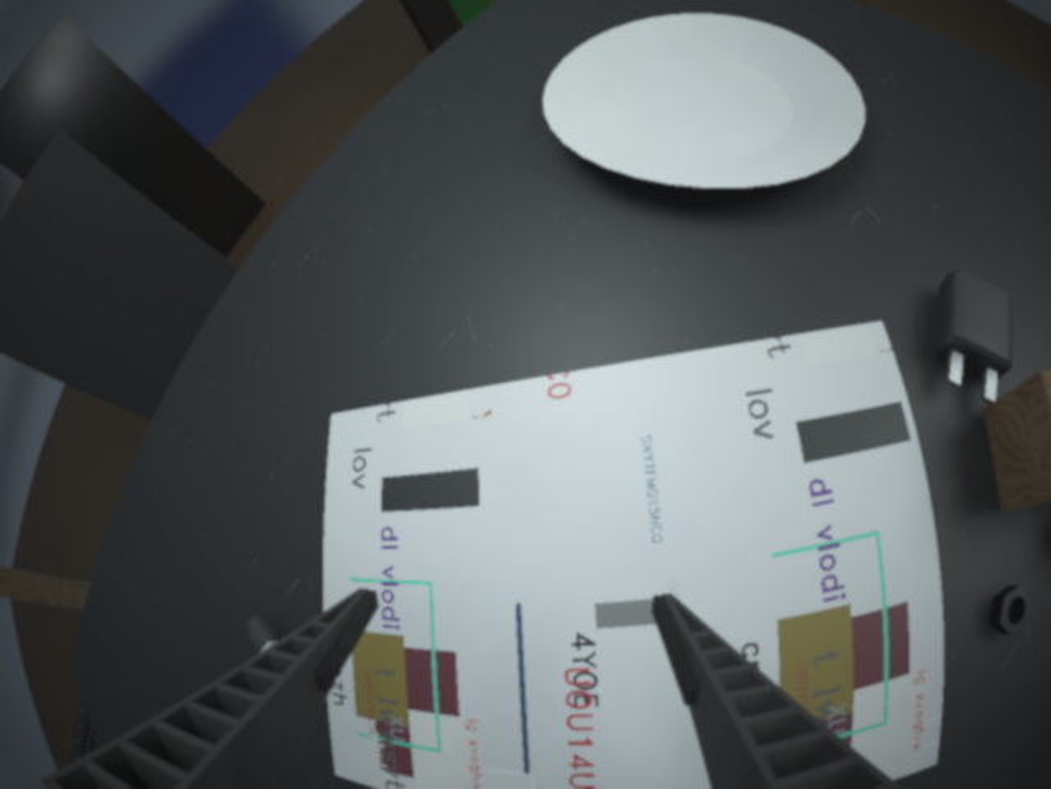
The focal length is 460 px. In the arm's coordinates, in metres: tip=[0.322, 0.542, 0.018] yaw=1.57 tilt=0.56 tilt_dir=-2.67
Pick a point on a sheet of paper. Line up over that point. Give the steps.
Sheet of paper: at (610, 516)
Where the gripper would land: (578, 588)
Offset right in the picture ≈ 0.013 m
Offset up in the picture ≈ 0.030 m
Picture right, in the arm's axes = (cos(yaw), sin(yaw)) = (cos(1.57), sin(1.57)) = (0.001, 1.000)
Picture up, in the arm's axes = (-sin(yaw), cos(yaw)) = (-1.000, 0.001)
Move = offset right × picture right + offset up × picture up = 0.013 × (0.001, 1.000) + 0.030 × (-1.000, 0.001) = (-0.030, 0.013) m
New position = tip + move = (0.322, 0.542) + (-0.030, 0.013) = (0.292, 0.555) m
Distance to move = √((-0.030)² + 0.013²) = 0.033 m
Lined up to begin with (within 0.02 m)? 0.033 ≥ 0.02, so no
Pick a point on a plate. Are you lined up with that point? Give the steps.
Plate: at (705, 102)
Where the gripper would land: (578, 588)
Offset right in the picture ≈ 0.098 m
Offset up in the picture ≈ 0.277 m
Picture right, in the arm's axes = (cos(yaw), sin(yaw)) = (cos(1.57), sin(1.57)) = (0.001, 1.000)
Picture up, in the arm's axes = (-sin(yaw), cos(yaw)) = (-1.000, 0.001)
Move = offset right × picture right + offset up × picture up = 0.098 × (0.001, 1.000) + 0.277 × (-1.000, 0.001) = (-0.277, 0.098) m
New position = tip + move = (0.322, 0.542) + (-0.277, 0.098) = (0.045, 0.640) m
Distance to move = √((-0.277)² + 0.098²) = 0.294 m
Lined up (within 0.02 m)? 0.294 ≥ 0.02, so no
